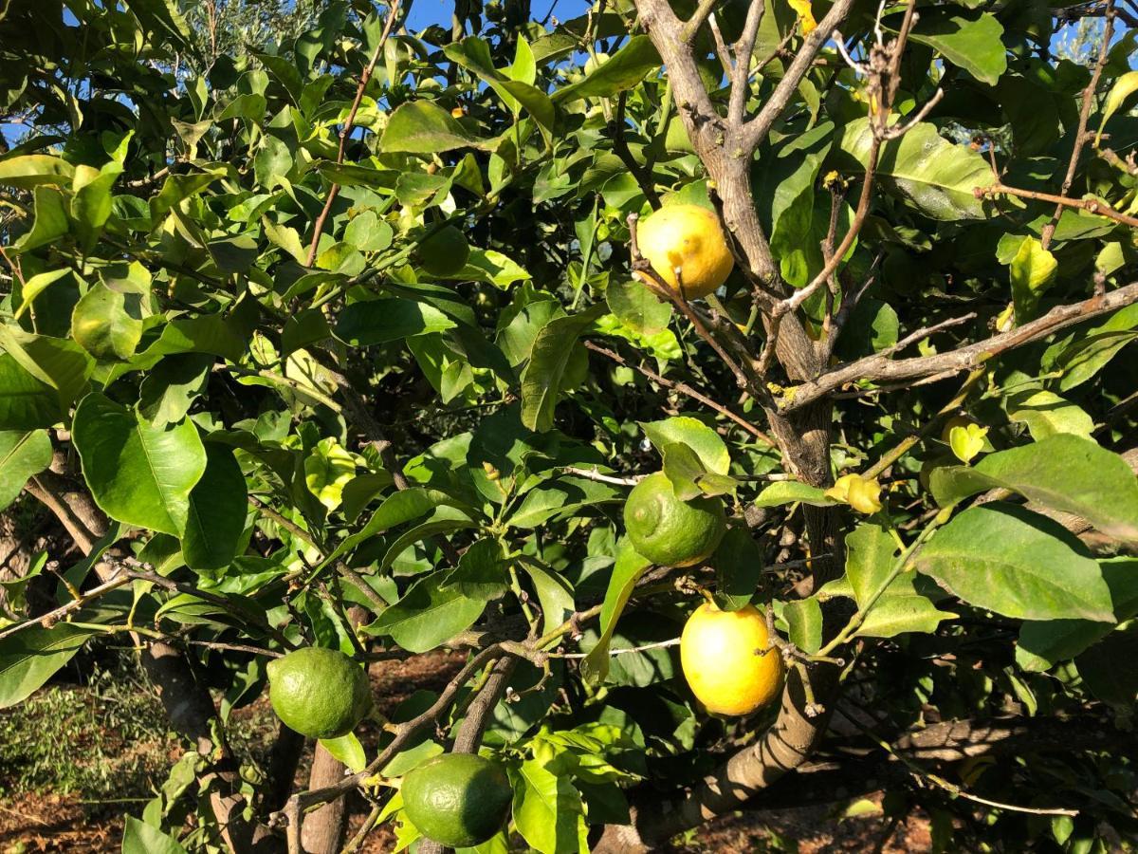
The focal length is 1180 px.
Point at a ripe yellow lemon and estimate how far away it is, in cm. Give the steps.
Position in the image: (729, 659)
Edge pixels: (700, 605), (756, 708)
Size in the image = √((756 - 700)² + (708 - 605)²) = 117 px
Real size ≈ 7.9 cm
Distance from the camera = focal length × real size / size in the image = 1180 × 7.9 / 117 = 79.7 cm
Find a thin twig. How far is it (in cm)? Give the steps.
Position in the image: (683, 391)
Edge pixels: (587, 341), (776, 445)
Size in the image = √((776 - 587)² + (445 - 341)²) = 216 px
Real size ≈ 15.4 cm
Distance from the camera = focal length × real size / size in the image = 1180 × 15.4 / 216 = 84.1 cm
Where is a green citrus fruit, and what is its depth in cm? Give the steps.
Position in the image: (319, 691)
Edge pixels: (268, 674), (369, 710)
Size in the image = √((369 - 268)² + (710 - 674)²) = 107 px
Real size ≈ 7.2 cm
Distance from the camera = focal length × real size / size in the image = 1180 × 7.2 / 107 = 79.4 cm
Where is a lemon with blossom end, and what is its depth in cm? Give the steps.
Position in the image: (685, 249)
Edge pixels: (649, 216), (723, 283)
Size in the image = √((723 - 649)² + (283 - 216)²) = 100 px
Real size ≈ 6.3 cm
Distance from the camera = focal length × real size / size in the image = 1180 × 6.3 / 100 = 74.3 cm
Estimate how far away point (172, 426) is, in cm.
72.4
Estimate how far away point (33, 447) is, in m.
0.73
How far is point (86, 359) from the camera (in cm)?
69.6
